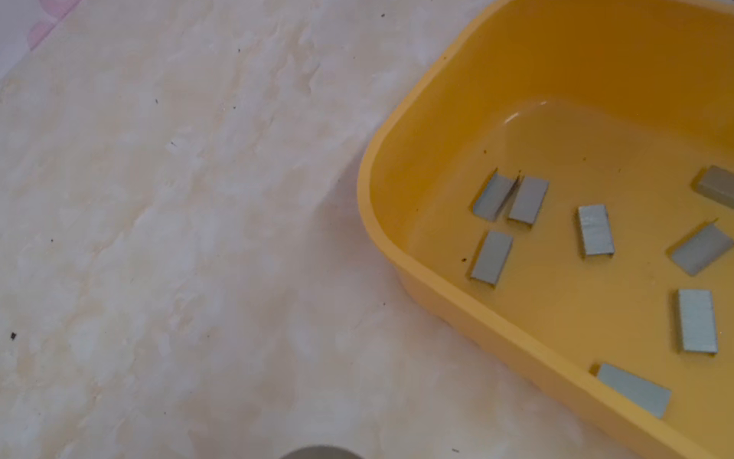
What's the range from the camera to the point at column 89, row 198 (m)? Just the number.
0.353
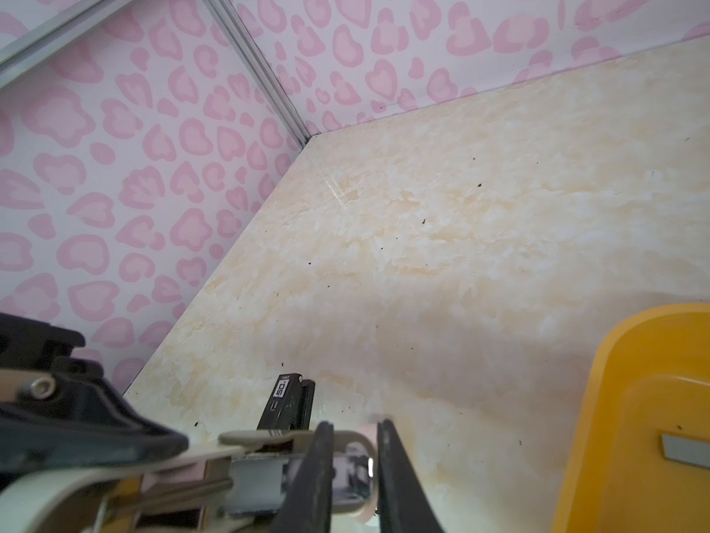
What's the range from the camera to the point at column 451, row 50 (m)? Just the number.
0.515
